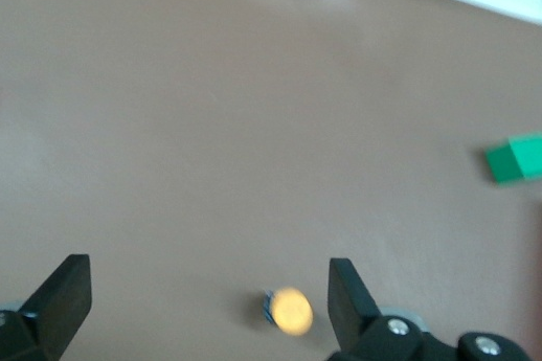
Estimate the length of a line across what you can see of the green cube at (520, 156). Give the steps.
Actual span ≈ 5.5 cm
Edges: (516, 136), (525, 180)
Span in pixels = √((525 − 516)² + (180 − 136)²) = 45 px
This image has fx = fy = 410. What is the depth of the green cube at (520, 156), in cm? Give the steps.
Depth = focal length × actual span ÷ span in pixels = 410 × 5.5 ÷ 45 = 50.1 cm
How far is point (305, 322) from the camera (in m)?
0.38
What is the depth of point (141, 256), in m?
0.47
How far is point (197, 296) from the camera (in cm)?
45.8
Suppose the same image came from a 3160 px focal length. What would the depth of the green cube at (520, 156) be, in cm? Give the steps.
Depth = focal length × actual span ÷ span in pixels = 3160 × 5.5 ÷ 45 = 386.2 cm
